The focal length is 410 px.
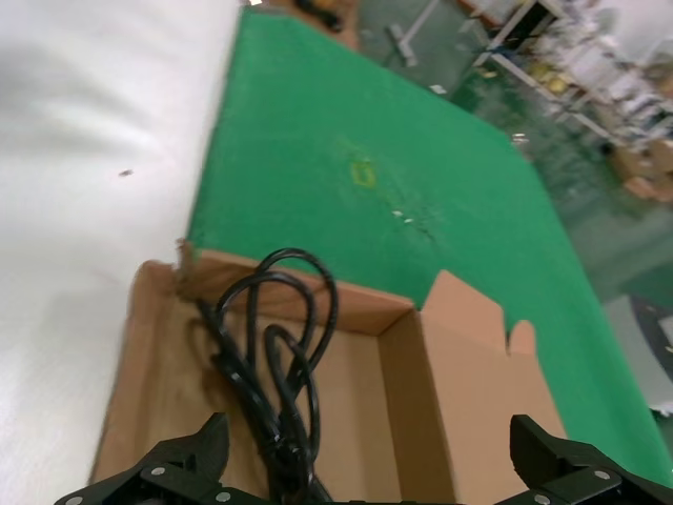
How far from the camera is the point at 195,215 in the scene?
1.119 feet

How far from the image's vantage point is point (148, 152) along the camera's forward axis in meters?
0.356

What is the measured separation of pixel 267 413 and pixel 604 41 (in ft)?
15.503

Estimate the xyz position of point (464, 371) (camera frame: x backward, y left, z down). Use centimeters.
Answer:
(-34.7, -10.6, 9.9)

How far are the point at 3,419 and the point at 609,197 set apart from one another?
4230mm

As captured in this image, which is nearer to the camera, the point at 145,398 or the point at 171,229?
the point at 145,398

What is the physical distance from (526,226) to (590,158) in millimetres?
3985

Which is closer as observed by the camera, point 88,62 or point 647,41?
point 88,62

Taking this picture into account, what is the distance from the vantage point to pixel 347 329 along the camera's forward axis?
1.145ft

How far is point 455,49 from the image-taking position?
12.268 feet

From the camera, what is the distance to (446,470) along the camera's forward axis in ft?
0.897

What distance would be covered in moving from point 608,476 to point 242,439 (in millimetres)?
213

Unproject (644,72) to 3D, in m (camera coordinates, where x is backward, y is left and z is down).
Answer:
(-3.736, -2.800, -1.678)

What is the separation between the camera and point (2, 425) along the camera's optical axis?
211 millimetres

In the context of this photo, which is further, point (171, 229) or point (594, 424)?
point (594, 424)

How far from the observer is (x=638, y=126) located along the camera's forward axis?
429.5 centimetres

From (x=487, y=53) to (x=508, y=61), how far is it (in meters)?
0.216

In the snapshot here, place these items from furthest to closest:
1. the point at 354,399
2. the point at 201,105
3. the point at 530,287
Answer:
the point at 530,287 → the point at 201,105 → the point at 354,399

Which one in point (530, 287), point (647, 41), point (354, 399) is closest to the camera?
point (354, 399)

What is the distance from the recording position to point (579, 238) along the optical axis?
2800 mm

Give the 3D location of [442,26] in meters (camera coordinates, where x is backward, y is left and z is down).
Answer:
(-3.940, -0.997, -2.200)

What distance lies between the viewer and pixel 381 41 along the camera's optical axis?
10.074 feet

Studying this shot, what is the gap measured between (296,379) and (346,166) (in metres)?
0.291
